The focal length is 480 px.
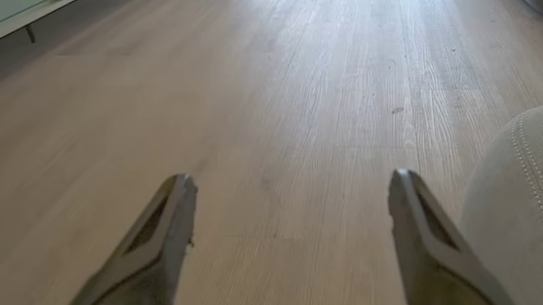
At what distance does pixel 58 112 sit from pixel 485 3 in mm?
1503

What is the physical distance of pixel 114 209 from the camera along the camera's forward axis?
0.96 metres

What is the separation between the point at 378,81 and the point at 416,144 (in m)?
0.32

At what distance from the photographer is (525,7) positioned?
164.8 centimetres

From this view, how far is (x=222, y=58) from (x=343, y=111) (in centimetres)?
53.1

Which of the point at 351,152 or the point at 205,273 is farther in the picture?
the point at 351,152

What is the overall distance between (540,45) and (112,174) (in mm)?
1217

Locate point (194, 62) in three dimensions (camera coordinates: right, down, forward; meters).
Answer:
(-0.246, -0.288, 1.547)

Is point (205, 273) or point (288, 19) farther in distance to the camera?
point (288, 19)

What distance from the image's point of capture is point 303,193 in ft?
3.04

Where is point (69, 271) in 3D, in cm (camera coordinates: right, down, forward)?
(-33.3, 19.6, 83.2)

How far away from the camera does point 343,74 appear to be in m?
1.34

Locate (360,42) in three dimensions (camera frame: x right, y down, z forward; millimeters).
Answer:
(288, -356, 1538)

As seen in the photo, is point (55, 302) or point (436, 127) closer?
point (55, 302)

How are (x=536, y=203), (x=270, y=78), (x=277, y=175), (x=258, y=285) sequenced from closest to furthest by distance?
(x=536, y=203)
(x=258, y=285)
(x=277, y=175)
(x=270, y=78)

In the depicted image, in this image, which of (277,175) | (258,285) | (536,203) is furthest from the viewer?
(277,175)

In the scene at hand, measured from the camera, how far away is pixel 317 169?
988 millimetres

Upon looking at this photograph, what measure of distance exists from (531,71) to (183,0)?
154.1 cm

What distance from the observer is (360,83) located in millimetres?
1290

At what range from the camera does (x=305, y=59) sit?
1.46 m

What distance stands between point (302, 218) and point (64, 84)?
1.00m

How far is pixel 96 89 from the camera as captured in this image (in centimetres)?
145.5

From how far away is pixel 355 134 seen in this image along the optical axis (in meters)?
1.08
